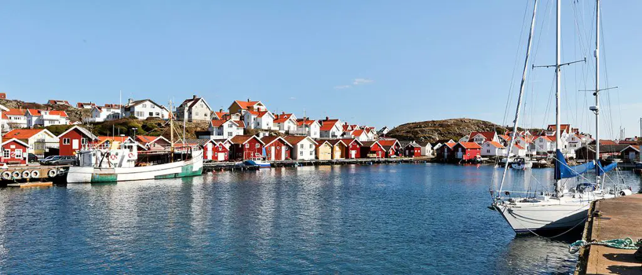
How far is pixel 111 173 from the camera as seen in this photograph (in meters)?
47.8

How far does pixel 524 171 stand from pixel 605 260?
66.2 metres

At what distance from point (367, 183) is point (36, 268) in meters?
35.8

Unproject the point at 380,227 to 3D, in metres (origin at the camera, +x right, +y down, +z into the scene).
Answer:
(3.36, 5.08, 25.47)

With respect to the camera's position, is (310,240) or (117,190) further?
(117,190)

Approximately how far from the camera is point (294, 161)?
79.2 m

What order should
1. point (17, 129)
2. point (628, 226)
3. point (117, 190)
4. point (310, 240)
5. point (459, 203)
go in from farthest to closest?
1. point (17, 129)
2. point (117, 190)
3. point (459, 203)
4. point (310, 240)
5. point (628, 226)

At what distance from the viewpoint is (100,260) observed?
1889 centimetres

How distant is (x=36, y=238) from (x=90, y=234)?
2387mm

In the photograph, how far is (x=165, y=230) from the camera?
24297mm

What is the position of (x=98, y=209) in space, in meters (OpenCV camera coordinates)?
(-15.11, 4.89, 30.48)

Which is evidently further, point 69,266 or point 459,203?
point 459,203

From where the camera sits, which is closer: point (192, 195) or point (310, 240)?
point (310, 240)

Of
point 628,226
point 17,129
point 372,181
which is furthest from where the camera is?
point 17,129

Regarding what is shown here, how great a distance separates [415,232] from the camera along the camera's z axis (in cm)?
2422

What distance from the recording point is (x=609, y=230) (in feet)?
56.7

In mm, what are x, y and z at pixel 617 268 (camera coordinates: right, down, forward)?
(8341, 3682, 12633)

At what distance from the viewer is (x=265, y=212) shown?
29703 millimetres

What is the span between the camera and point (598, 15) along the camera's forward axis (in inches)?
1136

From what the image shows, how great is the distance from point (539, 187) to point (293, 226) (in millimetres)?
34667

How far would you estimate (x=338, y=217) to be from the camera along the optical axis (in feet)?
92.9

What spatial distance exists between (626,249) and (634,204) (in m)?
11.3

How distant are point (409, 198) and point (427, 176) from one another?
2370cm
